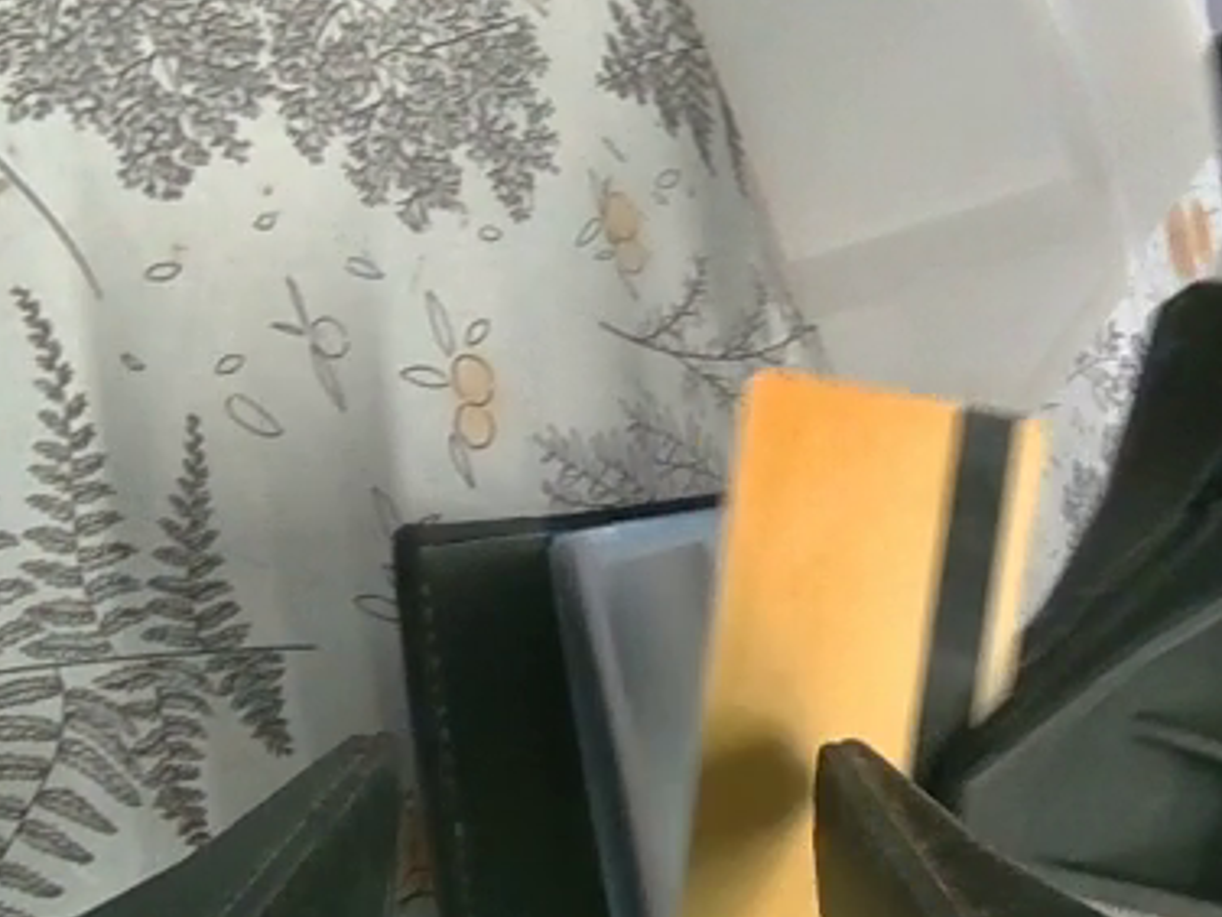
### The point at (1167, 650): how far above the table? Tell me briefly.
Its height is 105 mm.

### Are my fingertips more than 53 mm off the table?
yep

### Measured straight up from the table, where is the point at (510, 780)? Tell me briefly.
It's 40 mm up.

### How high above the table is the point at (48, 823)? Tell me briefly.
Its height is 0 mm.

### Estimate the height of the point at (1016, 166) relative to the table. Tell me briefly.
It's 63 mm up.

